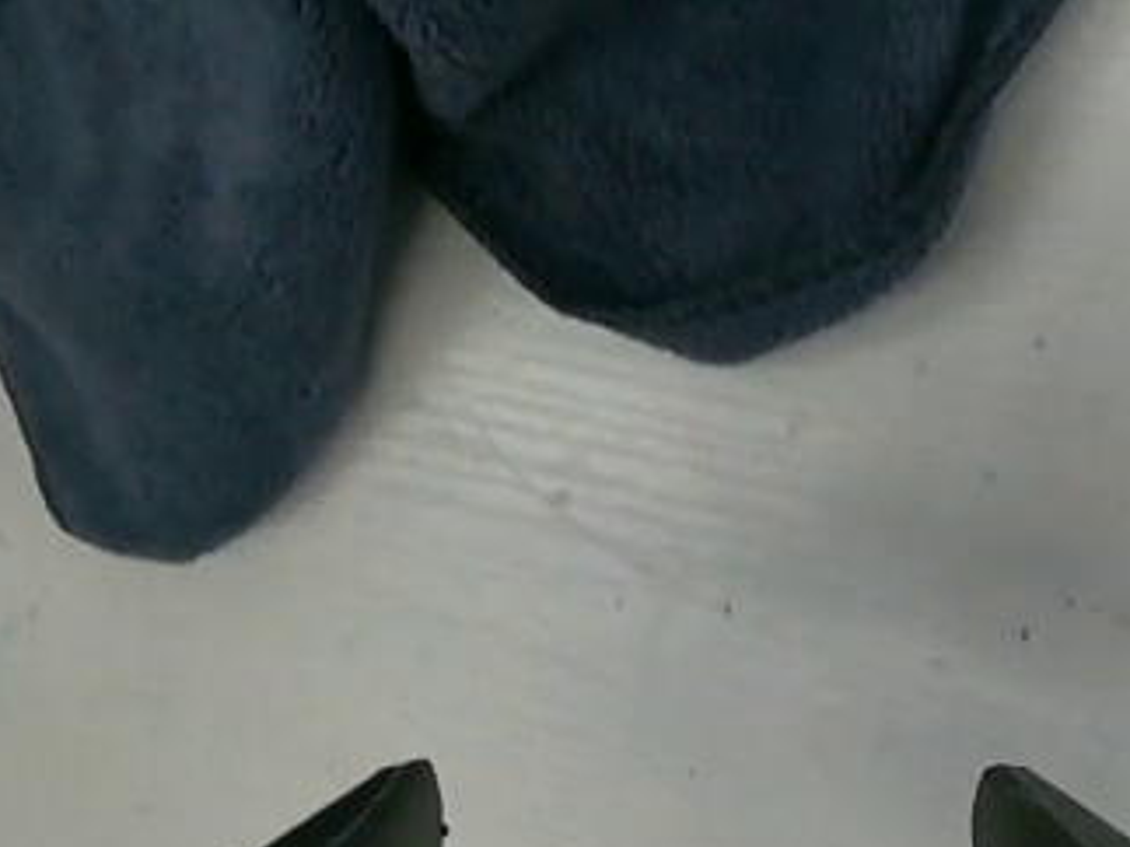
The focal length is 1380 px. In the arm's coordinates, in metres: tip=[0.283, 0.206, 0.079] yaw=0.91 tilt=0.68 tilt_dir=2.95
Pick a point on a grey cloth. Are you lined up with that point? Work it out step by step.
Grey cloth: at (124, 36)
Where the gripper would land if it went straight down: (864, 632)
Error right in the image ≈ -0.094 m
Error up in the image ≈ 0.085 m
Image right, in the arm's axes = (cos(yaw), sin(yaw)) = (cos(0.91), sin(0.91)) = (0.614, 0.790)
Image up, in the arm's axes = (-sin(yaw), cos(yaw)) = (-0.790, 0.614)
Move = error right * image right + error up * image up = -0.094 * (0.614, 0.790) + 0.085 * (-0.790, 0.614) = (-0.125, -0.022) m
New position = tip + move = (0.283, 0.206) + (-0.125, -0.022) = (0.158, 0.184) m
Length of the move = sqrt((-0.125)^2 + (-0.022)^2) = 0.127 m
Lined up (within 0.02 m)? 0.127 >= 0.02, so no
